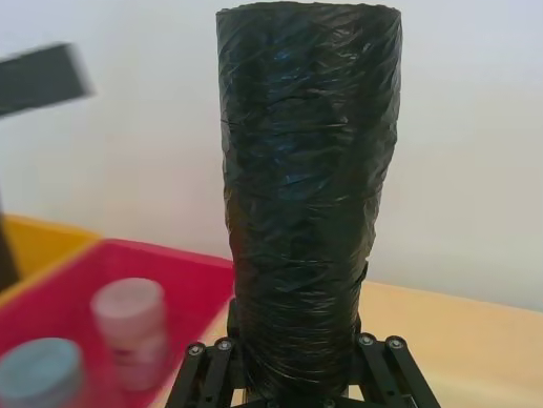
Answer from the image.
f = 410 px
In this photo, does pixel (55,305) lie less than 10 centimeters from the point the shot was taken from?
No

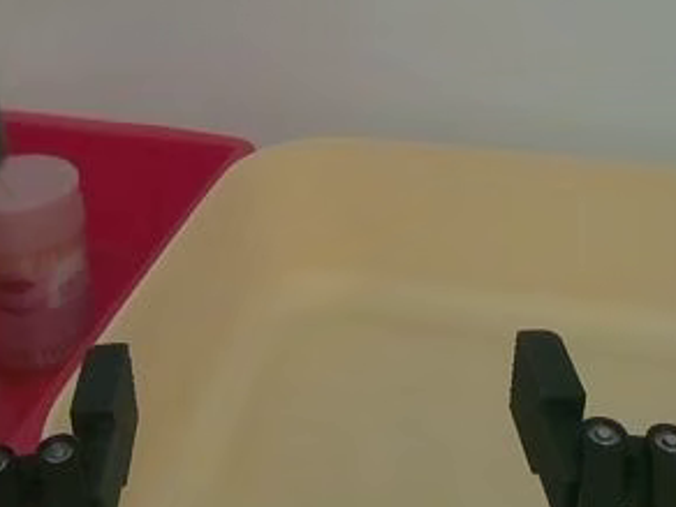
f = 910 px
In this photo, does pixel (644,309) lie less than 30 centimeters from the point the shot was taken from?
No

